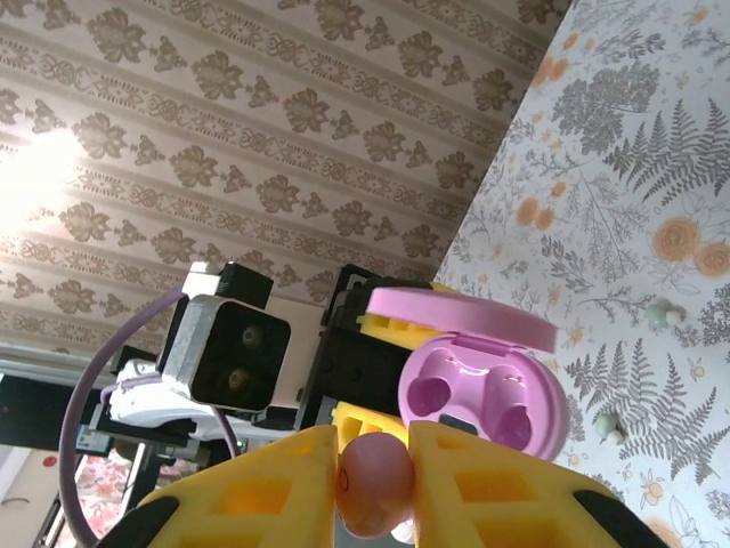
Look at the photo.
### Where along the depth axis is the spot at pixel (194,328), counting from the camera?
17.4 centimeters

### Estimate the distance from the camera to the spot at pixel (278,322).
19.3 centimeters

### Which is more close to camera, the spot at pixel (475,39) or the spot at pixel (551,502)?
the spot at pixel (551,502)

